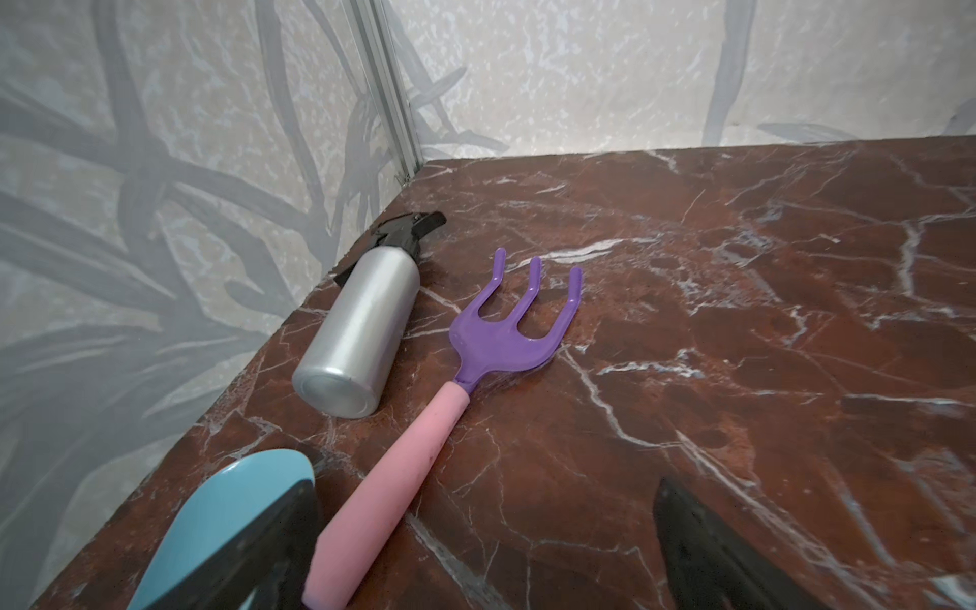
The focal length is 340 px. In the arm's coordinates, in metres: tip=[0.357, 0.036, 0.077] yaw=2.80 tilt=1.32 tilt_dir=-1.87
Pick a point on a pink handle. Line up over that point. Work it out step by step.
Pink handle: pixel (354, 537)
Where the gripper would land: (514, 570)
Offset right in the picture ≈ -0.065 m
Offset up in the picture ≈ 0.009 m
Picture right, in the arm's axes = (cos(yaw), sin(yaw)) = (cos(2.80), sin(2.80)) = (-0.942, 0.335)
Picture up, in the arm's axes = (-sin(yaw), cos(yaw)) = (-0.335, -0.942)
Move = offset right × picture right + offset up × picture up = -0.065 × (-0.942, 0.335) + 0.009 × (-0.335, -0.942) = (0.058, -0.030) m
New position = tip + move = (0.357, 0.036) + (0.058, -0.030) = (0.415, 0.006) m
Length of the move = √(0.058² + (-0.030)²) = 0.065 m
Already lined up (within 0.02 m)? 0.065 ≥ 0.02, so no
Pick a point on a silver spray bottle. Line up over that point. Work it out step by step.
Silver spray bottle: pixel (340, 375)
Where the gripper would land: (514, 570)
Offset right in the picture ≈ -0.082 m
Offset up in the picture ≈ 0.074 m
Picture right, in the arm's axes = (cos(yaw), sin(yaw)) = (cos(2.80), sin(2.80)) = (-0.942, 0.335)
Picture up, in the arm's axes = (-sin(yaw), cos(yaw)) = (-0.335, -0.942)
Move = offset right × picture right + offset up × picture up = -0.082 × (-0.942, 0.335) + 0.074 × (-0.335, -0.942) = (0.052, -0.097) m
New position = tip + move = (0.357, 0.036) + (0.052, -0.097) = (0.409, -0.061) m
Length of the move = √(0.052² + (-0.097)²) = 0.110 m
Already lined up (within 0.02 m)? 0.110 ≥ 0.02, so no
